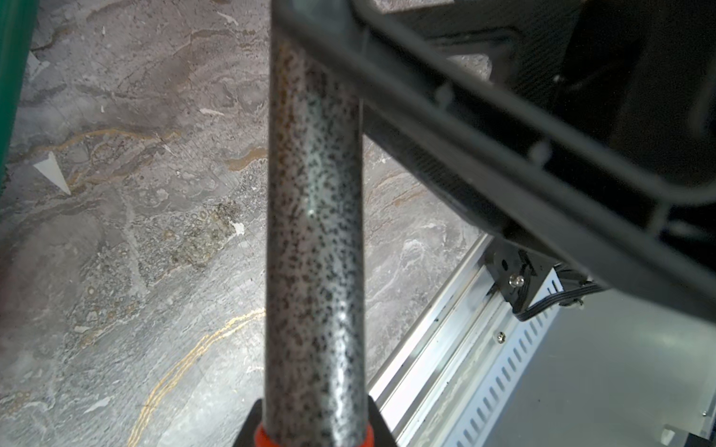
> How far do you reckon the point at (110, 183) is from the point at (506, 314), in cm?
33.2
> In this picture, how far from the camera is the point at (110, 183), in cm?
14.7
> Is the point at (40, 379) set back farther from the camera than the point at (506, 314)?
no
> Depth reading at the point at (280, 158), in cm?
6.2
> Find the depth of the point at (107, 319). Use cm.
14.5
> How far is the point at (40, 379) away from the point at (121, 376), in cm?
3.4
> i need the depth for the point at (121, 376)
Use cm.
14.9
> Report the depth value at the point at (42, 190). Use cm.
13.1
